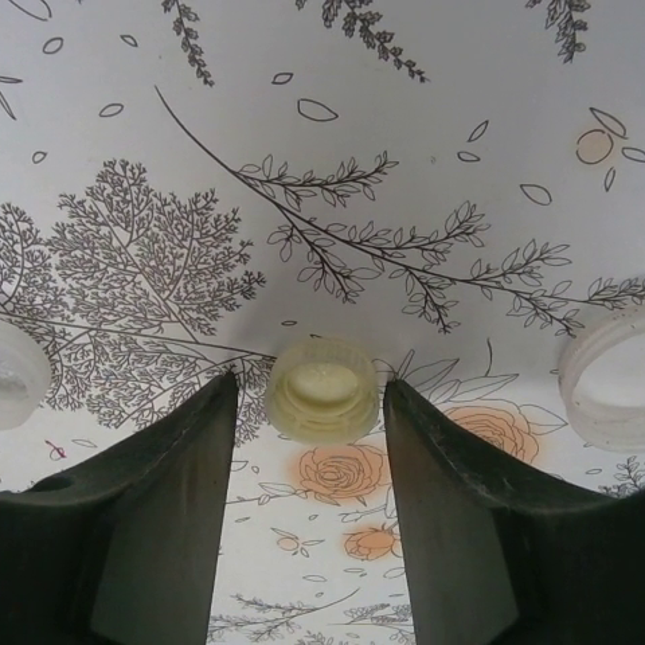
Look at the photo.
Looking at this photo, what's the depth of the yellowish cap @ (321, 386)? Answer: 5.6 inches
